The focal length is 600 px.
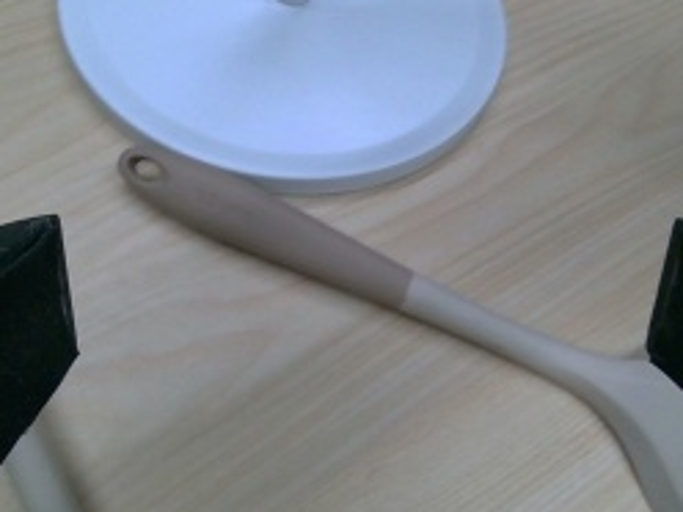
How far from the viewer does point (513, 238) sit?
0.252m

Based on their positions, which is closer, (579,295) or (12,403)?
(12,403)

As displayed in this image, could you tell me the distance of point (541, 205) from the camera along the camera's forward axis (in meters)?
0.262

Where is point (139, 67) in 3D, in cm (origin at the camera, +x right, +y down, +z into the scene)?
(-8.6, -8.0, 24.8)

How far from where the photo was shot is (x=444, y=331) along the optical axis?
0.229 m

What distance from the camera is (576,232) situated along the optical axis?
259mm

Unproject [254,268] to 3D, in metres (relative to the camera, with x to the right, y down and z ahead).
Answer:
(-0.033, 0.005, 0.227)

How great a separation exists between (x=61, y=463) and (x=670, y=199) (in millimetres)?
269

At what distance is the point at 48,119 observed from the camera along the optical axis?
24.0 cm

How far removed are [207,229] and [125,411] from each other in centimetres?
7.0

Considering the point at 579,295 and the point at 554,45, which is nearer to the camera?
the point at 579,295

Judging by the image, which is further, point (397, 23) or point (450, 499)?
point (397, 23)

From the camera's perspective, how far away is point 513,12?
31.4 centimetres

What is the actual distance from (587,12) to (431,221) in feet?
0.558

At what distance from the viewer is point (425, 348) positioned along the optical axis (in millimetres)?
225

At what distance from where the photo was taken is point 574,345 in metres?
0.236
